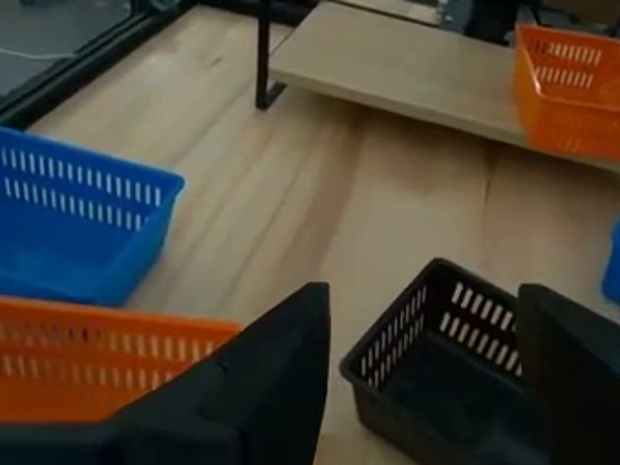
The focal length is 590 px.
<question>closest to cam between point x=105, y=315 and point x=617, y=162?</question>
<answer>Point x=105, y=315.</answer>
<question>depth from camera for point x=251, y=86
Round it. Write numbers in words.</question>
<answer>Sixty-two centimetres.</answer>
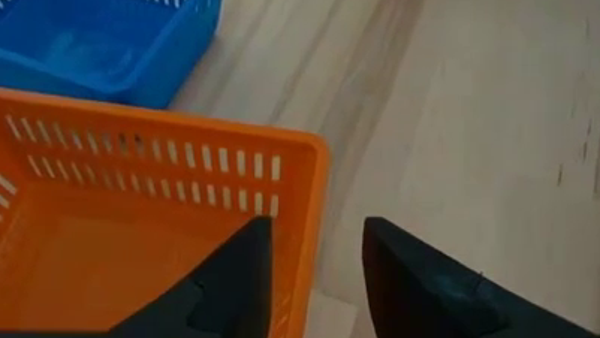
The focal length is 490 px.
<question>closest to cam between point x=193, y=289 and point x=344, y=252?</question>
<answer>Point x=193, y=289.</answer>
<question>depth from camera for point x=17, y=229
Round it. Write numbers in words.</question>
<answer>Twenty-one centimetres.</answer>
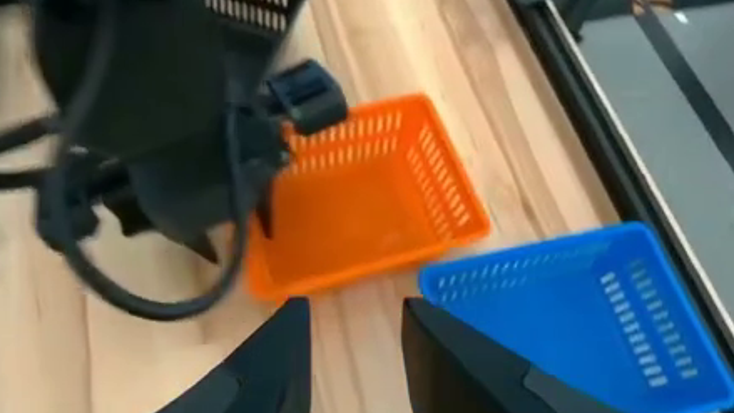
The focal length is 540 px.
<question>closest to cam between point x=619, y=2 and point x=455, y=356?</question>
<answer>Point x=455, y=356.</answer>
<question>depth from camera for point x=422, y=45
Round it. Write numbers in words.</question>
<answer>Forty-nine centimetres.</answer>
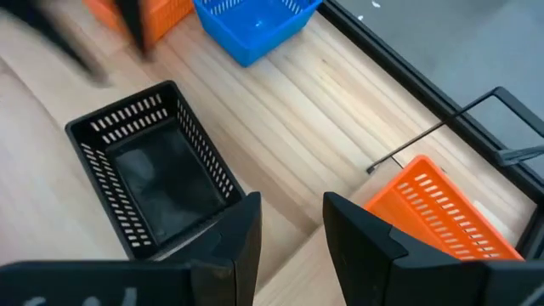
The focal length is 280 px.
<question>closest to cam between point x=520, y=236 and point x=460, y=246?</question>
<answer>Point x=460, y=246.</answer>
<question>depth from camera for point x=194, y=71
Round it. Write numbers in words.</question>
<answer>Thirty-seven centimetres.</answer>
